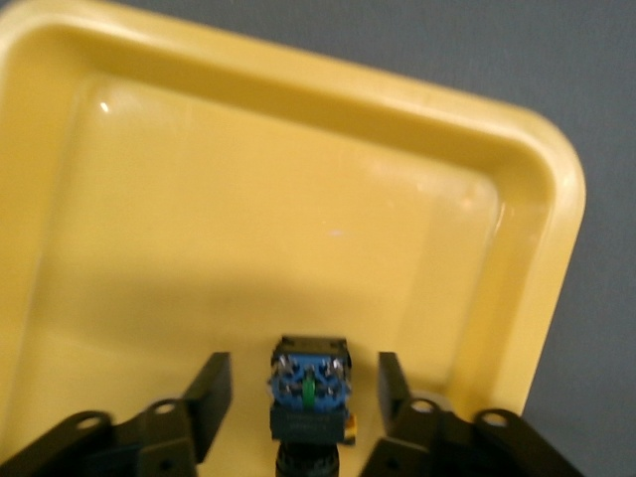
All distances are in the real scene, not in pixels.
Q: Length of the straight line joining pixel (319, 425) and pixel (343, 79)?
A: roughly 14.4 cm
Q: Which is closer to where the photo was taken from, pixel (506, 120) or pixel (37, 305)?
A: pixel (506, 120)
Q: Which is at a greater distance from the camera, pixel (581, 324) or pixel (319, 425)?
A: pixel (581, 324)
